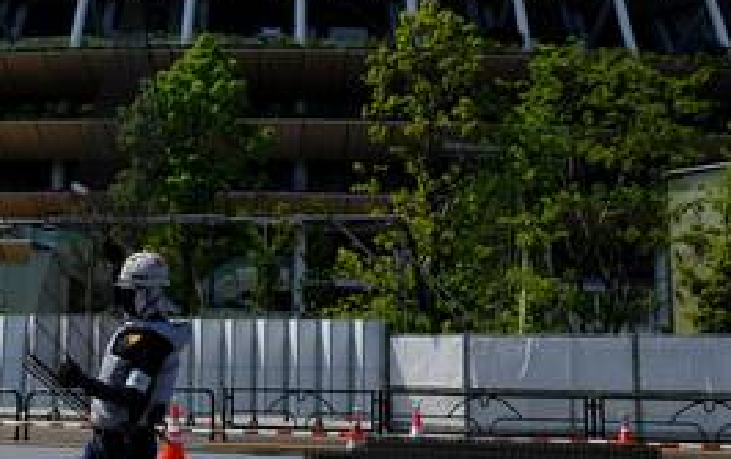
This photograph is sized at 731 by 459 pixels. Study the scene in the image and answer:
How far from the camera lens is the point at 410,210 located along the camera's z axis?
3239 centimetres

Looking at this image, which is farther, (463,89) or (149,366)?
(463,89)

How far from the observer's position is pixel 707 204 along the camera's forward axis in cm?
3009

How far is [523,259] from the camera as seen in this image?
1271 inches

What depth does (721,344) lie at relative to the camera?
2273cm

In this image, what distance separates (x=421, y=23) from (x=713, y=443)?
621 inches

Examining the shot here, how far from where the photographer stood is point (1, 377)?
26.4 metres

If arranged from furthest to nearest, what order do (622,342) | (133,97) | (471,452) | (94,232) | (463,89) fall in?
1. (133,97)
2. (463,89)
3. (94,232)
4. (622,342)
5. (471,452)

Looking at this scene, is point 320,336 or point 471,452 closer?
point 471,452

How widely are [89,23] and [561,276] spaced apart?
3209cm

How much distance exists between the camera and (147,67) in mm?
44376

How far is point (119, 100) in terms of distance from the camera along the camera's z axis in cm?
4541

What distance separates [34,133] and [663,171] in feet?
93.6

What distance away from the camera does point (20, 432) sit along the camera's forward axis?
67.4 feet

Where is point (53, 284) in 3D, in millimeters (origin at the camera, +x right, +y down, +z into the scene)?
(-10083, 1774, 35369)

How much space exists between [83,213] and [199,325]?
7775 mm

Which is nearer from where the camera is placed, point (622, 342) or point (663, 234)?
point (622, 342)

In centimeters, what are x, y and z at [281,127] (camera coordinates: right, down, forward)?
(-368, -444, 4817)

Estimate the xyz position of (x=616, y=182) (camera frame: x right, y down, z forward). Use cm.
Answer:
(712, -136, 3239)

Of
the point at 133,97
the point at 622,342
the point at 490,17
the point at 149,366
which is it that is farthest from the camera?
the point at 490,17

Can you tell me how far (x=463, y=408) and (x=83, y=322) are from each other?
8923 mm

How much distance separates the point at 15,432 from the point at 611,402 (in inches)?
464

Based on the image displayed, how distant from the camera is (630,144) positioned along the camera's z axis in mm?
31171
